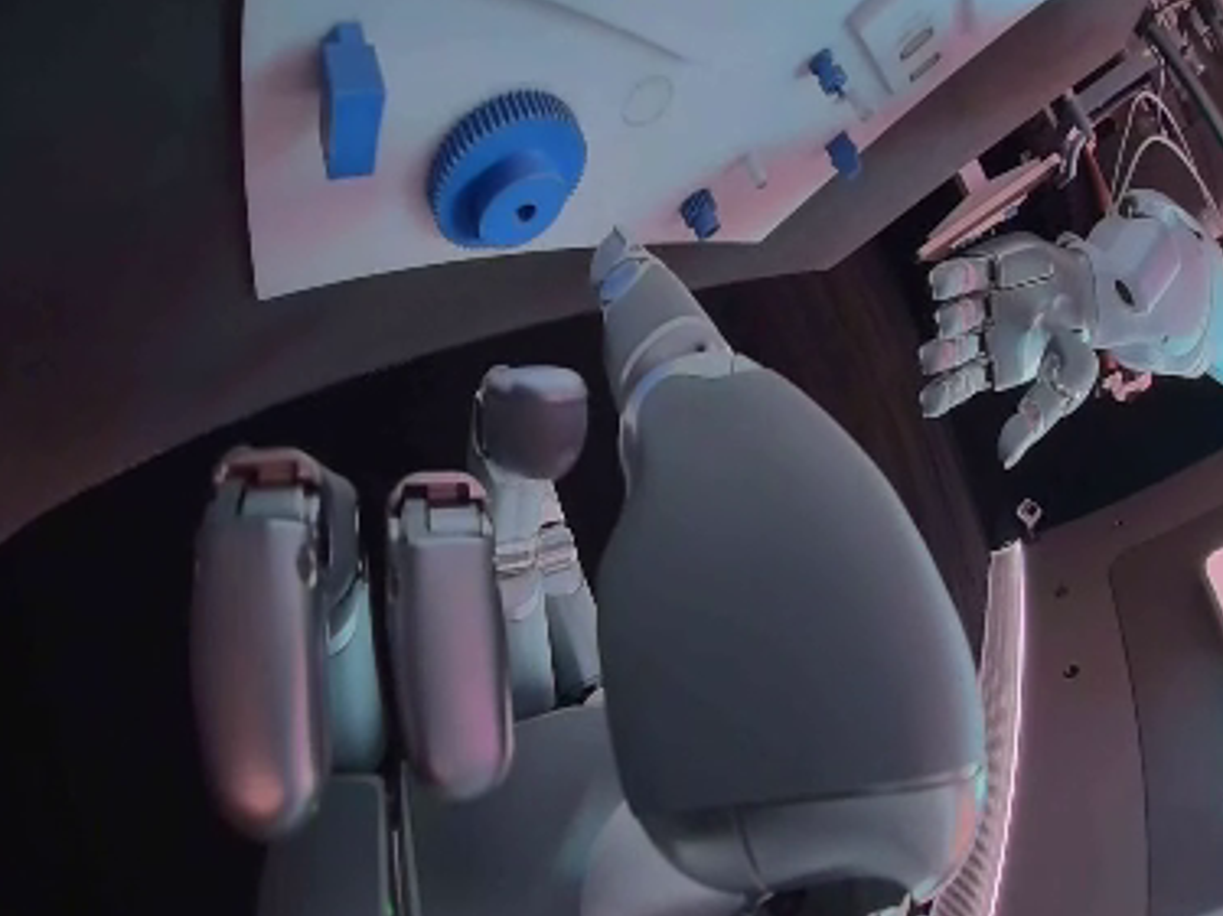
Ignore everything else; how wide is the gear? 0.057 metres
